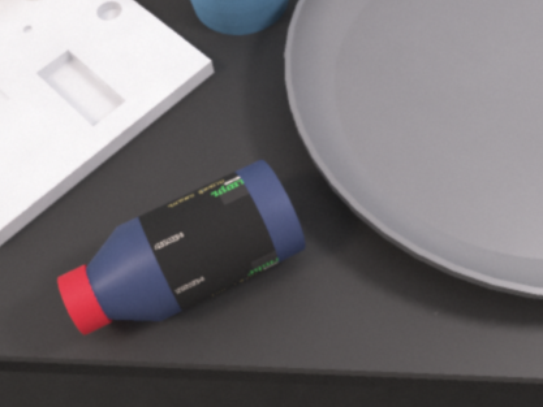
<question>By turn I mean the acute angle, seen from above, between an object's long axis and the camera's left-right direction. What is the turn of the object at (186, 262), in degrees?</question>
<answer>27</answer>
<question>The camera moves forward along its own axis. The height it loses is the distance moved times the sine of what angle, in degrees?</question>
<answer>63</answer>
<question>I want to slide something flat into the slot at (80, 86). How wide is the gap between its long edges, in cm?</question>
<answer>2.5</answer>
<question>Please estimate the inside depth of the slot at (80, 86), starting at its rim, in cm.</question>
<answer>0.9</answer>
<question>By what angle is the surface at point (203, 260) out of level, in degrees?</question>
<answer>43</answer>
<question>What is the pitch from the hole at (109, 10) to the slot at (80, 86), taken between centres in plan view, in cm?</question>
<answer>6.1</answer>
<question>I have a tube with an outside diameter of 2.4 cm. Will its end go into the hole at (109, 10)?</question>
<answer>No.</answer>
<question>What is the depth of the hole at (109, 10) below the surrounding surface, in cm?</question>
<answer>0.8</answer>
